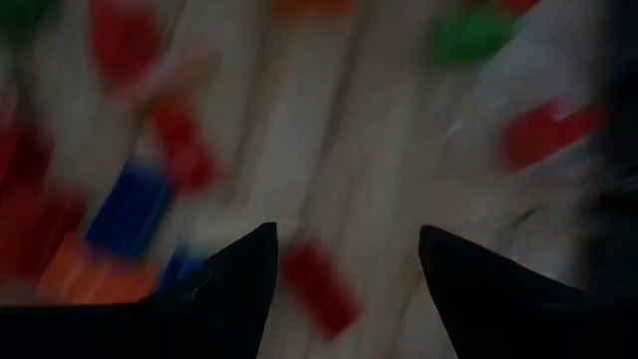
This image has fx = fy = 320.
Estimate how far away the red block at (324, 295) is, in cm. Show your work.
True span ~ 7.0 cm
Edges: (295, 251), (346, 328)
Span in the image = sqrt((346 - 295)**2 + (328 - 251)**2) = 92 px
Depth = focal length * true span / span in the image = 320 * 7.0 / 92 = 24.3 cm
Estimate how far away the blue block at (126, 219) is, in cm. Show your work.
True span ~ 6.5 cm
Edges: (110, 252), (152, 170)
Span in the image = sqrt((152 - 110)**2 + (252 - 170)**2) = 92 px
Depth = focal length * true span / span in the image = 320 * 6.5 / 92 = 22.6 cm
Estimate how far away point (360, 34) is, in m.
0.298
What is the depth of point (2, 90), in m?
0.246
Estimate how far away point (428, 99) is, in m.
0.296
